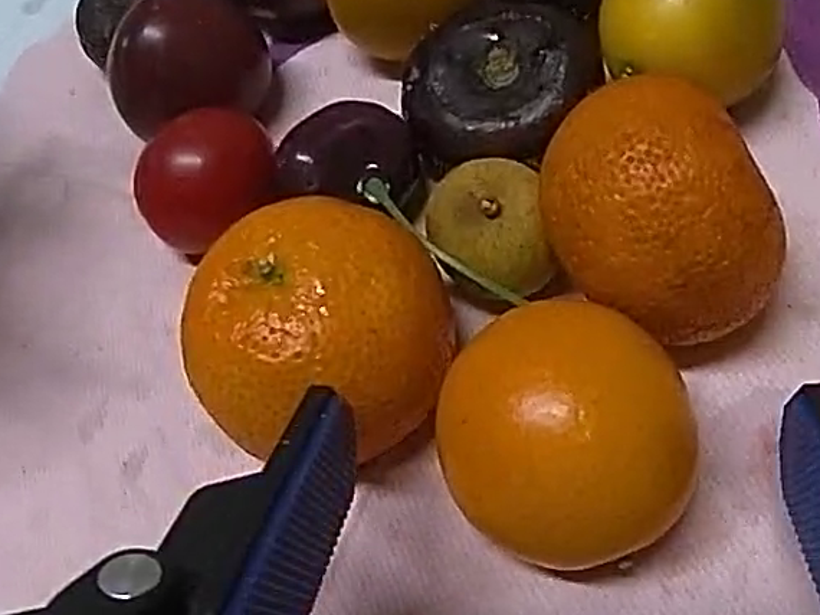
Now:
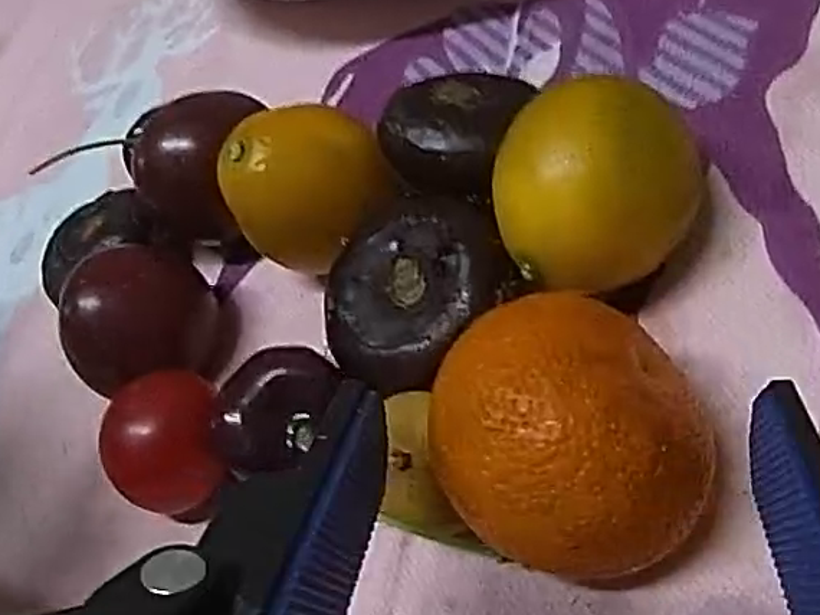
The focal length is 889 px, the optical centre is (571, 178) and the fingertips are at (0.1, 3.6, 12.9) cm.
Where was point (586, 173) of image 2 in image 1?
[706, 0]
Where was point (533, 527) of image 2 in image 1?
[648, 259]
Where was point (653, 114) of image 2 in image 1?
out of view
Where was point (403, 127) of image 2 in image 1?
out of view
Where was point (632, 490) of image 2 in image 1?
[746, 239]
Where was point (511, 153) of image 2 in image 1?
out of view
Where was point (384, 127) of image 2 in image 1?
out of view
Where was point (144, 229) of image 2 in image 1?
out of view
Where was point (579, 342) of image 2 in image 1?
[711, 111]
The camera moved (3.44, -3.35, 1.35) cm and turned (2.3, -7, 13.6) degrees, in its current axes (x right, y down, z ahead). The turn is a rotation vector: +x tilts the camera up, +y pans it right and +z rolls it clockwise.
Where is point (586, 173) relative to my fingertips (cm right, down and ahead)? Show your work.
In image 1: (706, 0)
Lens distortion: small
Corrected for the turn = (706, 0) rotated by (-2.3, 7, -13.6) degrees = (774, -7)
Parallax in x = 774 − 586 = 188 px
Pixels from centre = 774 − 571 = 203 px
Depth = (focal length × move right − pixels from centre × move ahead) ÷ parallax = (889 × 3.44 − 203 × 1.35) ÷ 188 = (3058.16 − 274.05) ÷ 188 = 2784.11 ÷ 188 = 14.8 cm
Right of the camera = (x − centre x) × depth ÷ focal length = (586 − 571) × 14.8 ÷ 889 = 0.2 cm
Down from the camera = (y − centre y) × depth ÷ focal length = (173 − 178) × 14.8 ÷ 889 = -0.1 cm
From the fingertips = (right, down, depth) − fingertips = (0.2, -0.1, 14.8) − (0.1, 3.6, 12.9) = (0.1, -3.7, 1.9) cm
Is that point where the fingertips would close? no
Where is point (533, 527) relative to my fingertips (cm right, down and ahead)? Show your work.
In image 1: (648, 259)
Lens distortion: large, but it mostly cancels out here
Corrected for the turn = (648, 259) rotated by (-2.3, 7, -13.6) degrees = (780, 263)
Parallax in y = 263 − 527 = -264 px
Pixels from centre = 263 − 178 = 85 px
Depth = (focal length × move down − pixels from centre × move ahead) ÷ parallax = (889 × (-3.35) − 85 × 1.35) ÷ (-264) = (-2978.15 − 114.75) ÷ (-264) = -3092.9 ÷ (-264) = 11.7 cm
Right of the camera ≈ -0.5 cm
Down from the camera ≈ 4.9 cm
From the fingertips = (right, down, depth) − fingertips = (-0.5, 4.9, 11.7) − (0.1, 3.6, 12.9) = (-0.6, 1.3, -1.2) cm
Is that point where the fingertips would close? yes
